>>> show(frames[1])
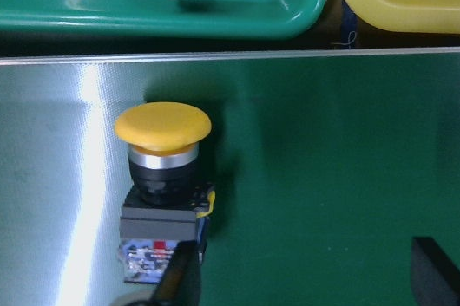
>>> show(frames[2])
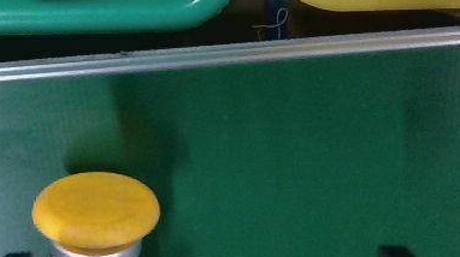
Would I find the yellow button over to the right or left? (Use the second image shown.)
left
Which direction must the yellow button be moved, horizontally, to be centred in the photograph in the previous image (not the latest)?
right
